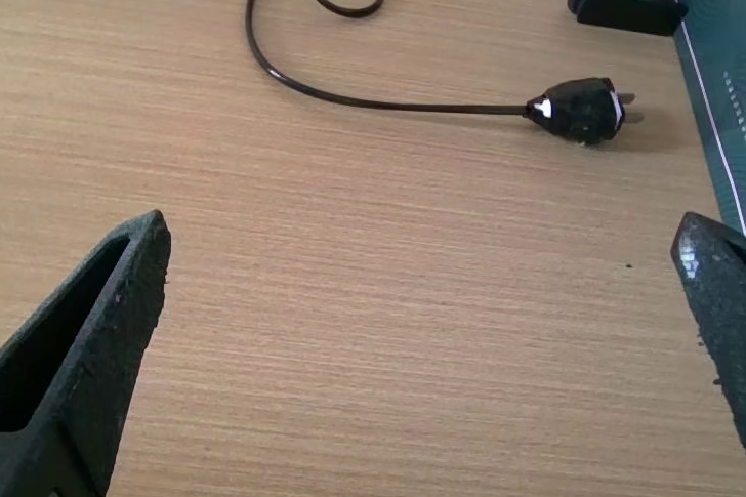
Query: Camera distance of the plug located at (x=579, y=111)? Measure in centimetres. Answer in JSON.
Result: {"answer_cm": 35.1}
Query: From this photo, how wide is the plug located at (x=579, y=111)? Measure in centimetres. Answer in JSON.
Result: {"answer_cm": 3.5}
